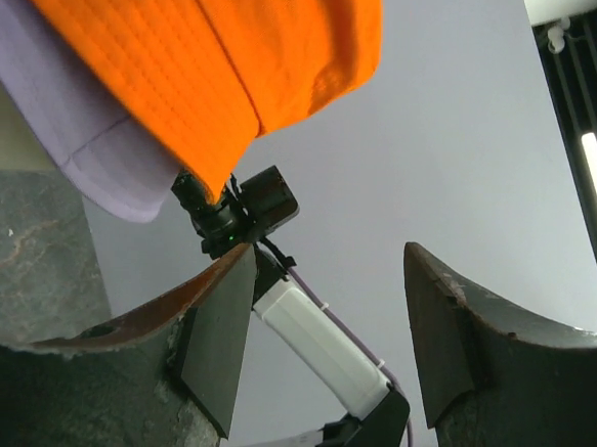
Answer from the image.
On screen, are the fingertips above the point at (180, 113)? no
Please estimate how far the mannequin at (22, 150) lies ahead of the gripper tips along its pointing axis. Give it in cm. approx. 6.9 cm
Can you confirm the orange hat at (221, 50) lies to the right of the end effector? no
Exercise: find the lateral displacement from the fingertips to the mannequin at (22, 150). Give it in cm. 15.6 cm to the left
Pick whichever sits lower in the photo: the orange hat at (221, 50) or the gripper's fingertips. the gripper's fingertips
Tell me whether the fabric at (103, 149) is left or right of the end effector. left
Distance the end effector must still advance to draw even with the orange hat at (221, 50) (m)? approx. 0.079 m
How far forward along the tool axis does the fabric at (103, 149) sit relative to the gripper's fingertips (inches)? approx. 1.9 in
